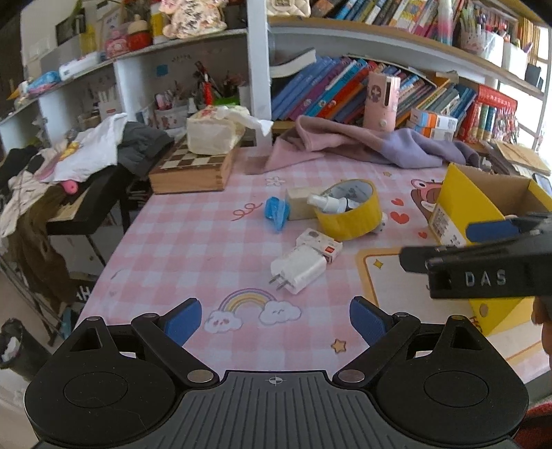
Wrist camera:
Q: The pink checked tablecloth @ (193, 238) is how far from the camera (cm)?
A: 36.4 centimetres.
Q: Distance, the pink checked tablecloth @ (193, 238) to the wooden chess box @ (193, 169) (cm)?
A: 14.2 centimetres.
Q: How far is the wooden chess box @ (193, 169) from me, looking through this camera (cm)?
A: 43.1 centimetres.
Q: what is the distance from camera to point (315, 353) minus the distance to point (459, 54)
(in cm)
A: -17.7 centimetres.
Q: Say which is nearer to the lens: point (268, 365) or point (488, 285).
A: Point (488, 285).
